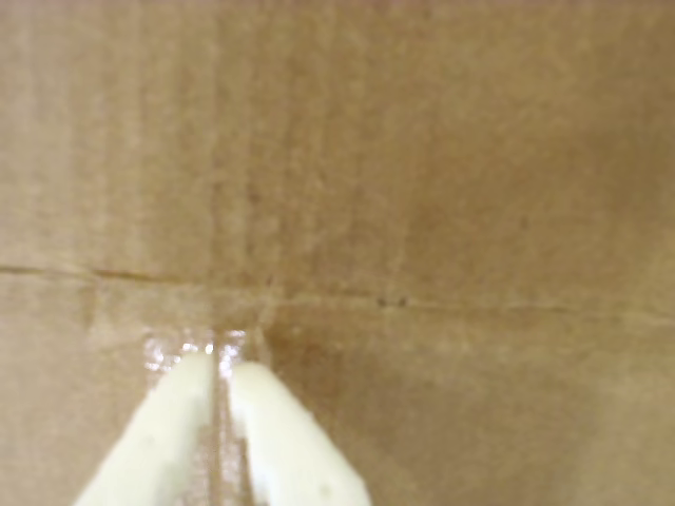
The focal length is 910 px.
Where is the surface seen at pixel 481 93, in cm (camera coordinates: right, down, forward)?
(1.6, -1.7, 10.5)

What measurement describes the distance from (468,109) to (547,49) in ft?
0.036

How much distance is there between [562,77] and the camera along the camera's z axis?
105 millimetres

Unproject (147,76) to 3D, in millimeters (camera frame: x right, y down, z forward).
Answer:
(-22, -19, 102)

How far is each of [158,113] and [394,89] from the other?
1.07 inches

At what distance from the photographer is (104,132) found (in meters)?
0.104

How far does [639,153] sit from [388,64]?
32 mm

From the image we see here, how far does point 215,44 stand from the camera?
0.102m

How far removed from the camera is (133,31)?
0.101 m

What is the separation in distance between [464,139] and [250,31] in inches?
1.09

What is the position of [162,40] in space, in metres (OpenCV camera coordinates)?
(-0.020, -0.022, 0.101)

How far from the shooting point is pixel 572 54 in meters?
0.105

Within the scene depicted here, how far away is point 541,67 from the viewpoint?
10.5 centimetres

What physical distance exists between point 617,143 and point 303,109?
0.037 m

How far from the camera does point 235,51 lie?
102 mm

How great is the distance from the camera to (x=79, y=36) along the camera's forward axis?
100mm

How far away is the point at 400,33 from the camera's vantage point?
102 mm

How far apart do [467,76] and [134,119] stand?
1.51 inches
